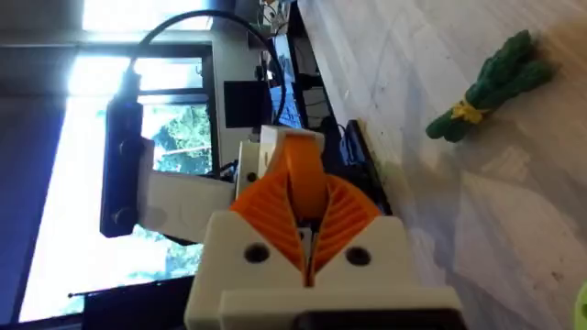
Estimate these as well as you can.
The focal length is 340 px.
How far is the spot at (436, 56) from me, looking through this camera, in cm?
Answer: The spot at (436, 56) sits about 29.0 centimeters away.
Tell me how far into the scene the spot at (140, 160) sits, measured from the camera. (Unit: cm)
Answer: Around 31.0 centimeters.
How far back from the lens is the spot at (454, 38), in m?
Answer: I'd say 0.268 meters.
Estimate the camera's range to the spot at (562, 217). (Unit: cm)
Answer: Depth: 19.1 centimeters.
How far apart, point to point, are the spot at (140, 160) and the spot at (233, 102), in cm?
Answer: 77.7 centimeters or so.
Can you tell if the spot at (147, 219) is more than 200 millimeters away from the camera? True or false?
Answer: true
